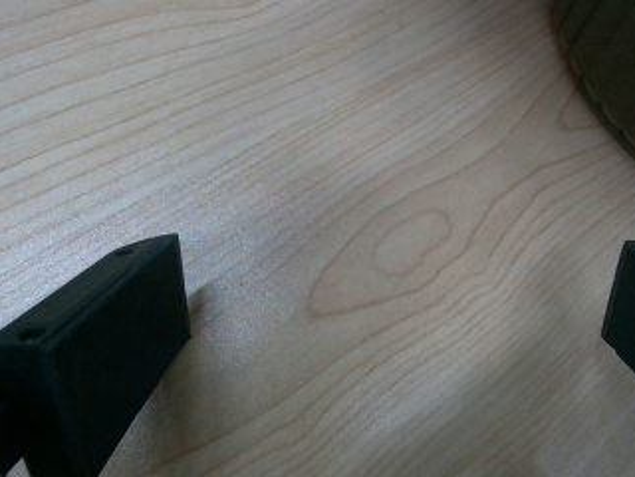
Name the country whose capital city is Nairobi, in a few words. Kenya, in East Africa
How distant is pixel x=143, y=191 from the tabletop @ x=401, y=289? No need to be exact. about 69 millimetres
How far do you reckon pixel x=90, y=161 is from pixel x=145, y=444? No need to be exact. about 70 millimetres
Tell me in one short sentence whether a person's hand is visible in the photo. No, there is no person's hand in view.
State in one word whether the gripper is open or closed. Open
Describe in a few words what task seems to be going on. Possibly reaching for an object on a table
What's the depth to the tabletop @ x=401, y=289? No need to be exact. about 105 millimetres
